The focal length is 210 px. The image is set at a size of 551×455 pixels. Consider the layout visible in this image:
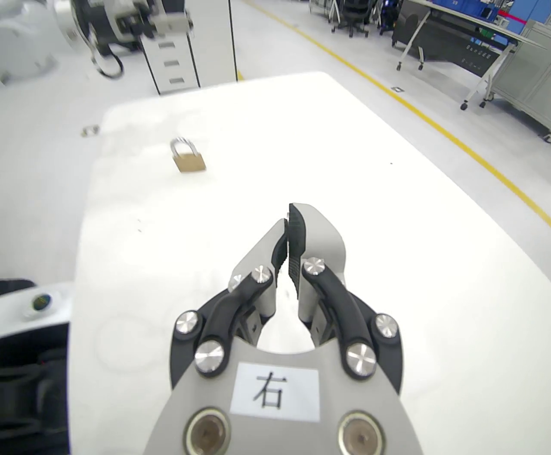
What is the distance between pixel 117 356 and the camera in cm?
19.8

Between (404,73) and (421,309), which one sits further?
(404,73)

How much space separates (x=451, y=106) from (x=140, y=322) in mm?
2905

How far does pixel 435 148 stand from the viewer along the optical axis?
1.605 m

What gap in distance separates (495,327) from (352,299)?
0.882ft

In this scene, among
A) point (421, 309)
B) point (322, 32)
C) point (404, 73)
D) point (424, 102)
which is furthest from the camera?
point (322, 32)

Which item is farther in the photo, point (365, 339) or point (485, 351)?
point (485, 351)

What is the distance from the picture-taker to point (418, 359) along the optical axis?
0.197 metres

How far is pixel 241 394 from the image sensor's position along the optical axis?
0.163 feet

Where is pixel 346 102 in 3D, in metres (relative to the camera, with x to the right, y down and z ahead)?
(0.163, -0.276, 0.493)

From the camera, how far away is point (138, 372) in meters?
0.191

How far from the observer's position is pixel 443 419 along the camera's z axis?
0.549 ft

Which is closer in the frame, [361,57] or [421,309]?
[421,309]

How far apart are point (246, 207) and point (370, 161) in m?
0.236

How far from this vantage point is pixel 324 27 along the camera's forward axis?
3.539 meters

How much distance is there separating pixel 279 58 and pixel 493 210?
2.770 m

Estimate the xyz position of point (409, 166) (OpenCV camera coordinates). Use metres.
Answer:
(0.231, -0.089, 0.362)

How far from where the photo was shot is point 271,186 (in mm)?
334

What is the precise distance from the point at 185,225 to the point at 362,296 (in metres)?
0.248

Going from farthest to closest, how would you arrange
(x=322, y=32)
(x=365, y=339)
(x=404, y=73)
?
(x=322, y=32) → (x=404, y=73) → (x=365, y=339)

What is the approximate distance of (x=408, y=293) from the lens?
0.771 feet

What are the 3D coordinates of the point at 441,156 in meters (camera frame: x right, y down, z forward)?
(1.252, -0.465, 1.550)

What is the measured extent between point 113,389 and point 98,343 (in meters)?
0.053
